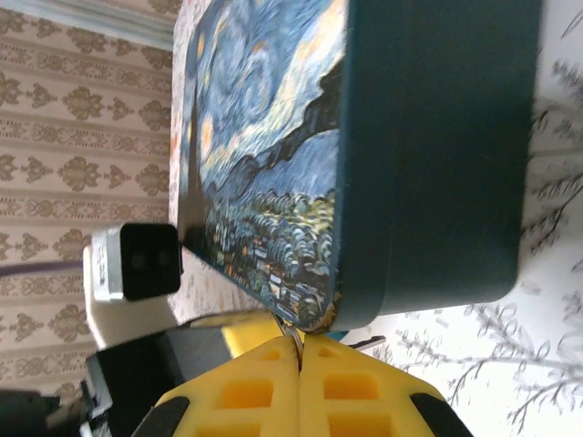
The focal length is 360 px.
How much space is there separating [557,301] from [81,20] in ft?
2.889

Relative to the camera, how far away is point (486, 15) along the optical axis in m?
0.094

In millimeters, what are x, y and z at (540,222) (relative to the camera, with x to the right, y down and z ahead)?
(76, 1, 109)

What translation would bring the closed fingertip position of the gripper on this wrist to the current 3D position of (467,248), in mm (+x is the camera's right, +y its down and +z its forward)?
(46, -28, 2)

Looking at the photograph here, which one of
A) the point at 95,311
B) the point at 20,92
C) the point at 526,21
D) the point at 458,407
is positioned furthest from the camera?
the point at 20,92

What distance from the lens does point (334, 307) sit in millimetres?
78

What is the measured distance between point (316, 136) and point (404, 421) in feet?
0.195

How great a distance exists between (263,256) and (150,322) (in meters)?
0.116

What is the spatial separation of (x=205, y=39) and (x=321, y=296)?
0.153 m

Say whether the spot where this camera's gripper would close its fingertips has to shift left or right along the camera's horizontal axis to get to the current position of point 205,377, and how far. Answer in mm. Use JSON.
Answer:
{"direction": "left", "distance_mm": 19}

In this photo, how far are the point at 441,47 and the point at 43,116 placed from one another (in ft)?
2.581

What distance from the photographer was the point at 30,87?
0.658 meters

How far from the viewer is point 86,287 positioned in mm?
182

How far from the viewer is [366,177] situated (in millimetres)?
76

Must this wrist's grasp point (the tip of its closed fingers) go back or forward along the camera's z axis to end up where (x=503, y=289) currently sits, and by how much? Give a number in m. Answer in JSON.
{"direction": "forward", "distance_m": 0.018}

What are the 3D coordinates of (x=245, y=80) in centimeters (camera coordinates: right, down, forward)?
(-1.7, -4.9, 12.6)

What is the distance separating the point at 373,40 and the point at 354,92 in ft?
0.040

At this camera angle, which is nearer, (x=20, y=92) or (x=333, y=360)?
(x=333, y=360)

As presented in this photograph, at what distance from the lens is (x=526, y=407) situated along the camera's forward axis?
111mm

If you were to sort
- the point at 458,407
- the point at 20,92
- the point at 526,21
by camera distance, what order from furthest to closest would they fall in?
the point at 20,92, the point at 458,407, the point at 526,21

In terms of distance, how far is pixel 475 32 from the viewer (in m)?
0.091

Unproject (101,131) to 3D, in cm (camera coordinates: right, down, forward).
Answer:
(-38.8, -17.5, 71.1)

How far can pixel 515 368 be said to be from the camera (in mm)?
114

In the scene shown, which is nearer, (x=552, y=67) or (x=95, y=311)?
(x=552, y=67)

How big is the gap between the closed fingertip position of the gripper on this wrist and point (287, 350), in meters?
0.013

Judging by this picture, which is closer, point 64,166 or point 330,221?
point 330,221

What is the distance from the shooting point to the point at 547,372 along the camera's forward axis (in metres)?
0.106
